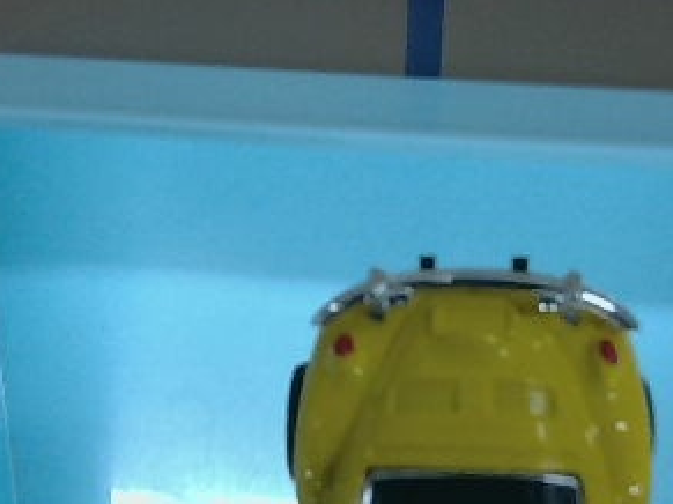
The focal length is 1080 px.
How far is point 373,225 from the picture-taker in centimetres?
31.7

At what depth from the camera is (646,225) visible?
305 millimetres

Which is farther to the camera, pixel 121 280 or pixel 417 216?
pixel 121 280

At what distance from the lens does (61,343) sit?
34.7 centimetres

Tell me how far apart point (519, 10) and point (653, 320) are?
9.9 centimetres

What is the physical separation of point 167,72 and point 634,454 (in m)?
0.196

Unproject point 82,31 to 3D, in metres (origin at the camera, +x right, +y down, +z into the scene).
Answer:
(-0.073, -0.064, 0.315)

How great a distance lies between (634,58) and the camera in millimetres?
293

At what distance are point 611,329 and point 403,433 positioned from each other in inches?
1.19

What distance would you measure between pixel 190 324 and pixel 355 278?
0.055 meters

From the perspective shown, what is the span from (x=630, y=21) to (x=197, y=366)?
6.55 inches

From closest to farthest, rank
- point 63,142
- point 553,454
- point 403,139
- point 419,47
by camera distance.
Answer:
point 553,454 → point 403,139 → point 419,47 → point 63,142

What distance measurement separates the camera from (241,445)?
0.349 m

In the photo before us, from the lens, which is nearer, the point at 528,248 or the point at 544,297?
the point at 544,297

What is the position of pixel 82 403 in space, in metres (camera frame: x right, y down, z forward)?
(-0.082, 0.049, 0.353)

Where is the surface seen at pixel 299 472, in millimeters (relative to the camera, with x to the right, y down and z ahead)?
(-5, 29, 140)

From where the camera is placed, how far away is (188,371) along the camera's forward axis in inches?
13.51

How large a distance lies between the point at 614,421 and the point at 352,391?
0.033 metres

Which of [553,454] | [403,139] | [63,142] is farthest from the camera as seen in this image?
[63,142]

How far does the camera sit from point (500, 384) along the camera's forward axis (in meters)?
0.130

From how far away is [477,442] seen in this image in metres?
0.126

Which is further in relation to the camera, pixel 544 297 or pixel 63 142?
pixel 63 142

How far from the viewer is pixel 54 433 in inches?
14.12
